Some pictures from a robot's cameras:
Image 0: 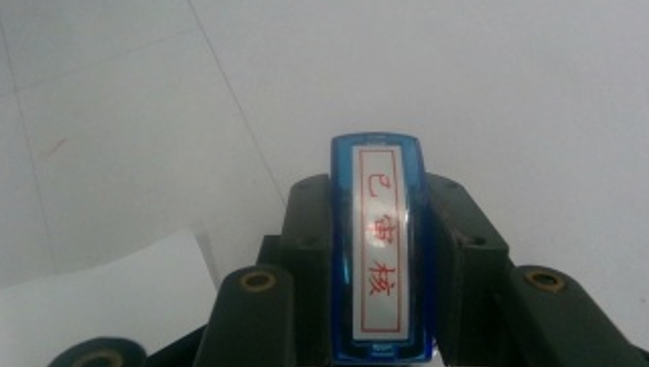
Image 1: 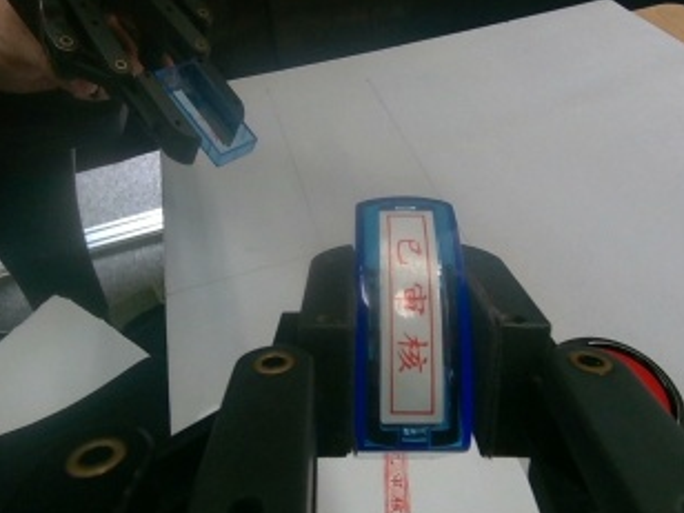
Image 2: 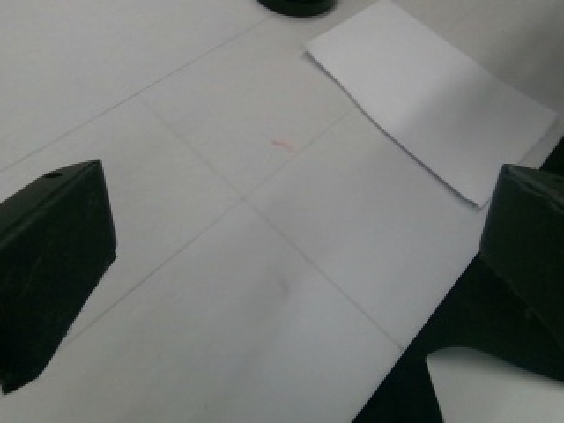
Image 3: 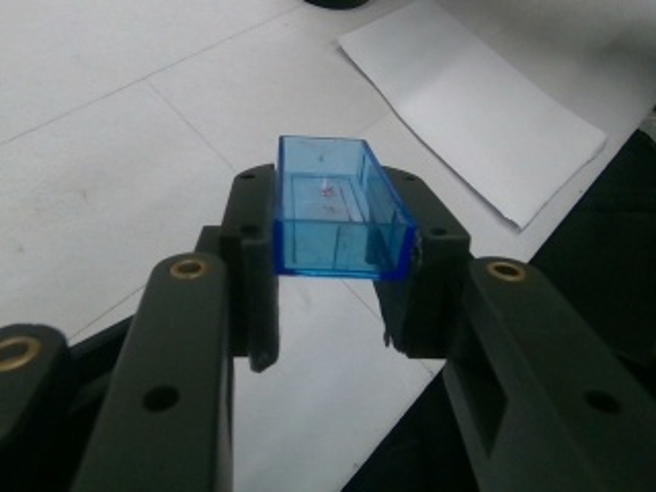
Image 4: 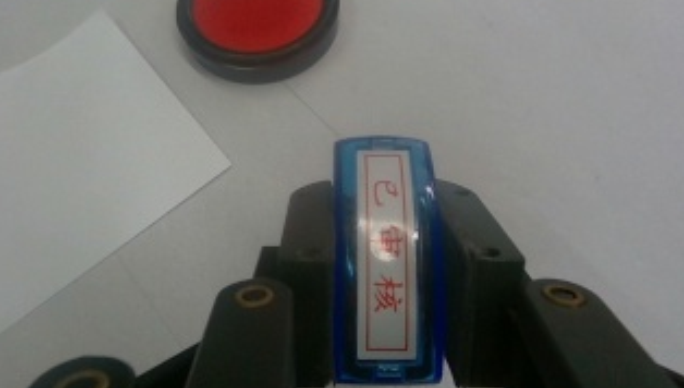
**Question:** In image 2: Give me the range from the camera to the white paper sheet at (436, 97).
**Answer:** 255 mm

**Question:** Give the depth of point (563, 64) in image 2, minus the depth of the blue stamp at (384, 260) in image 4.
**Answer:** 213 mm

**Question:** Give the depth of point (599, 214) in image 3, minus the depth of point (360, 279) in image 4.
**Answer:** 185 mm

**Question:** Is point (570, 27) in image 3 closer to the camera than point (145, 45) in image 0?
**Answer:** no

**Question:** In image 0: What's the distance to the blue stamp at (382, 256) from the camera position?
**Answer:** 82 mm

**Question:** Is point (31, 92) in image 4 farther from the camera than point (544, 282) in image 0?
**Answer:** yes

